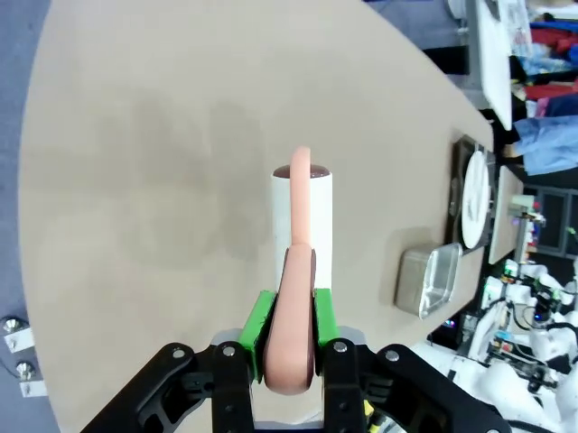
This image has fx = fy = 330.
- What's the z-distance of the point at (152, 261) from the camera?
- 25.0cm
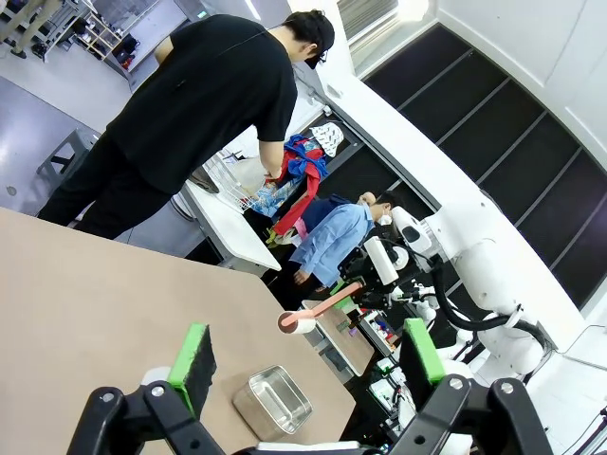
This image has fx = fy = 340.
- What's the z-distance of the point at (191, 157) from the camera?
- 117.4cm
